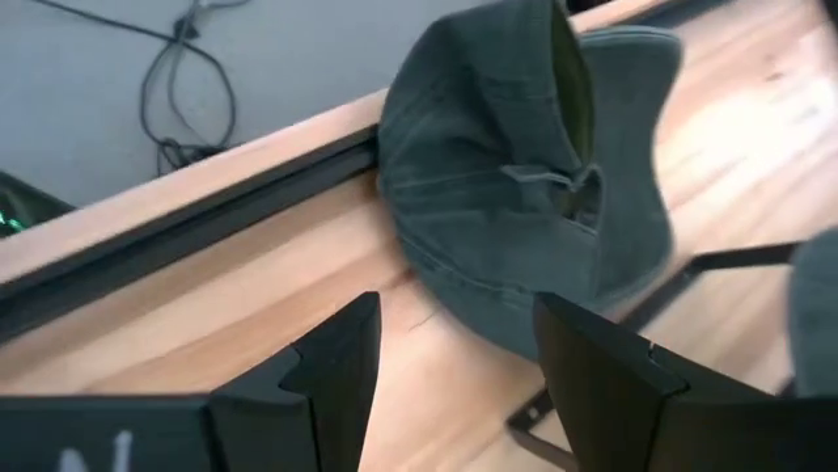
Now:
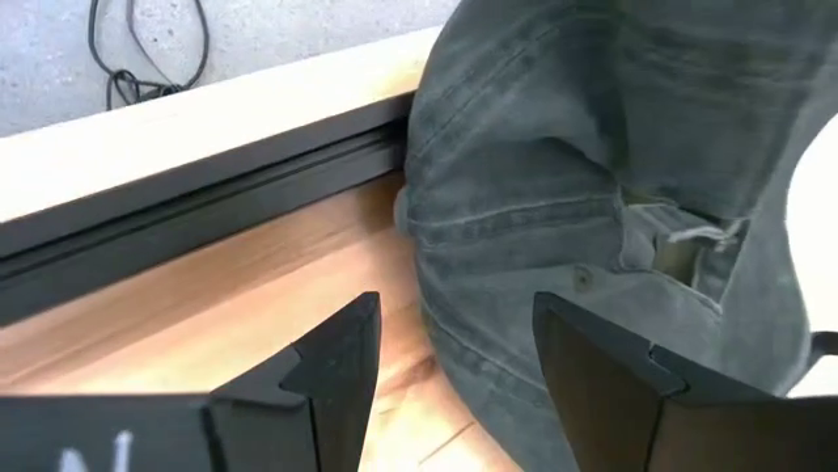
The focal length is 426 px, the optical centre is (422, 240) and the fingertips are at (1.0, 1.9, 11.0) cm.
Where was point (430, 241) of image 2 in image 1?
[396, 198]
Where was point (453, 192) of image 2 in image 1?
[404, 170]
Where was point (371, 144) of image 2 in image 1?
[357, 153]
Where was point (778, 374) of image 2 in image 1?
[643, 271]
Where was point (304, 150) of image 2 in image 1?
[311, 163]
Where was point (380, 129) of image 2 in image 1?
[361, 144]
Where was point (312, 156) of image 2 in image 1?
[318, 166]
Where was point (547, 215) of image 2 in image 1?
[468, 181]
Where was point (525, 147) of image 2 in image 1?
[438, 145]
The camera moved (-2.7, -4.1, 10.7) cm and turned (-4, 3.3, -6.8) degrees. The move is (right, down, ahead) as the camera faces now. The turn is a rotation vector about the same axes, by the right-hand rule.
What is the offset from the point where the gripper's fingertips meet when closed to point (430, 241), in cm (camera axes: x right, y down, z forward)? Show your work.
In image 1: (396, 198)
Lens distortion: small
Corrected for the turn = (396, 198) rotated by (4, -3.3, 6.8) degrees = (378, 163)
Shift in y = 163 - 241 = -78 px
Pixels from centre = 163 - 240 = -77 px
Depth = (focal length * move down - pixels from centre * move ahead) / shift = (426 * (-4.1) - (-77) * 10.7) / (-78) = (-1746.6 - (-823.9)) / (-78) = -922.7 / (-78) = 11.8 cm
Right of the camera = (x - centre x) * depth / focal length = (430 - 422) * 11.8 / 426 = 0.2 cm
Down from the camera = (y - centre y) * depth / focal length = (241 - 240) * 11.8 / 426 = 0.0 cm
Offset = (right, down, depth) - fingertips = (0.2, 0.0, 11.8) - (1.0, 1.9, 11.0) = (-0.8, -1.9, 0.8) cm
Between the fingers? no
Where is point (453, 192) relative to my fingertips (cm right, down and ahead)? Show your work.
In image 1: (404, 170)
Lens distortion: small
Corrected for the turn = (404, 170) rotated by (4, -3.3, 6.8) degrees = (389, 136)
Shift in x = 389 - 453 = -64 px
Pixels from centre = 389 - 422 = -33 px
Depth = (focal length * move right - pixels from centre * move ahead) / shift = (426 * (-2.7) - (-33) * 10.7) / (-64) = (-1150.2 - (-353.1)) / (-64) = -797.1 / (-64) = 12.5 cm
Right of the camera = (x - centre x) * depth / focal length = (453 - 422) * 12.5 / 426 = 0.9 cm
Down from the camera = (y - centre y) * depth / focal length = (192 - 240) * 12.5 / 426 = -1.4 cm
Offset = (right, down, depth) - fingertips = (0.9, -1.4, 12.5) - (1.0, 1.9, 11.0) = (-0.1, -3.3, 1.5) cm
Between the fingers? no
